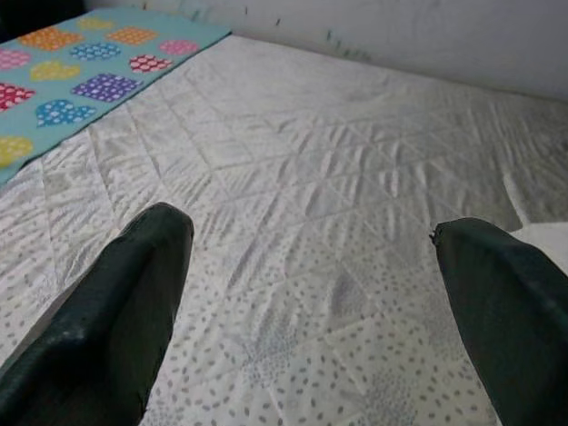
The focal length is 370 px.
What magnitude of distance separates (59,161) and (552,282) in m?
0.815

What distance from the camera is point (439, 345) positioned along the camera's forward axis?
19.70 inches

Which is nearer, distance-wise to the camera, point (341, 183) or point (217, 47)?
point (341, 183)

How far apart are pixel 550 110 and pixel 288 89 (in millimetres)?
792

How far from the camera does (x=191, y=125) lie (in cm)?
85.2

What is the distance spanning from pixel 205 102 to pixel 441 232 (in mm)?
921

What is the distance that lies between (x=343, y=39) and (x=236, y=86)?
48.2 centimetres

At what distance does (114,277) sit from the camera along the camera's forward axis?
0.064 m

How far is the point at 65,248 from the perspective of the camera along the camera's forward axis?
0.558m

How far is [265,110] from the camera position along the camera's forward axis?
0.942 m

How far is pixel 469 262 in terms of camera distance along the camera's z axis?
0.281 ft

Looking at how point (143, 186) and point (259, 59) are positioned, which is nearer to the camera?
point (143, 186)

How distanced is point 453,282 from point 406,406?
1.354 feet

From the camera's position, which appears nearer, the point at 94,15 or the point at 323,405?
the point at 323,405

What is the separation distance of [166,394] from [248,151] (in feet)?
1.666

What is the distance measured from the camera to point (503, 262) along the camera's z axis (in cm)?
7.4

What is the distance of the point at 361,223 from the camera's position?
26.09 inches

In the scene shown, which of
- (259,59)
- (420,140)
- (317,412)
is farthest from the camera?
(259,59)

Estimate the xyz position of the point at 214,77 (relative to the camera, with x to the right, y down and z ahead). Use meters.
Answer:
(-0.197, -0.383, 1.057)

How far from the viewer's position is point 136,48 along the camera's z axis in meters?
1.140

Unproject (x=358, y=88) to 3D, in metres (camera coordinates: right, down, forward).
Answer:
(0.222, -0.368, 1.103)

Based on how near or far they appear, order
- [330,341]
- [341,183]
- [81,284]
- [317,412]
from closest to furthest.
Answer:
[81,284] → [317,412] → [330,341] → [341,183]

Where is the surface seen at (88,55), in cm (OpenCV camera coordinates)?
(-56.0, -45.1, 107.0)
